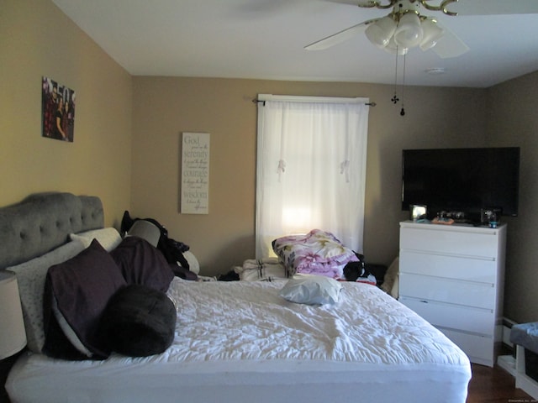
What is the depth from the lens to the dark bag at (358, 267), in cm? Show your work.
Edges: (355, 252), (355, 281)
Real size parallel to the image plane ≈ 24.5 cm
Size in pixels = 281 − 252 = 29 px
Focal length ≈ 370 px
Depth = focal length × real size ÷ size in pixels = 370 × 24.5 ÷ 29 = 312.6 cm
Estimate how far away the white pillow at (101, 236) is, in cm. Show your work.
Edges: (71, 241), (119, 232)
Real size parallel to the image plane ≈ 30.4 cm
Size in pixels = √((119 − 71)² + (241 − 232)²) = 49 px
Depth = focal length × real size ÷ size in pixels = 370 × 30.4 ÷ 49 = 229.6 cm
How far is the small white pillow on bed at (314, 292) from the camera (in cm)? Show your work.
Edges: (282, 288), (340, 294)
Real size parallel to the image plane ≈ 34.9 cm
Size in pixels = √((340 − 282)² + (294 − 288)²) = 58 px
Depth = focal length × real size ÷ size in pixels = 370 × 34.9 ÷ 58 = 222.6 cm
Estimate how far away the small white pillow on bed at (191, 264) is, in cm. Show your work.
Edges: (187, 250), (198, 274)
Real size parallel to the image plane ≈ 23.9 cm
Size in pixels = √((198 − 187)² + (274 − 250)²) = 26 px
Depth = focal length × real size ÷ size in pixels = 370 × 23.9 ÷ 26 = 340.1 cm
